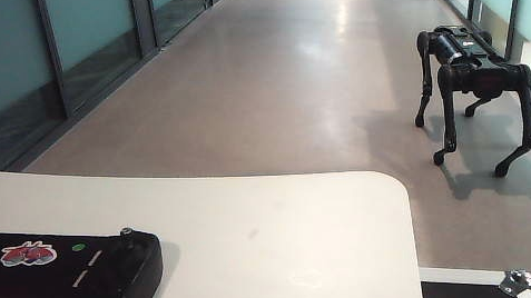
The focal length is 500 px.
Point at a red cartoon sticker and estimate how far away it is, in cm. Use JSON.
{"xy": [32, 254], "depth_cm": 43.8}
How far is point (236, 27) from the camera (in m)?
4.00
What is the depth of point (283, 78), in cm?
295.6
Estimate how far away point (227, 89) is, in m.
2.79
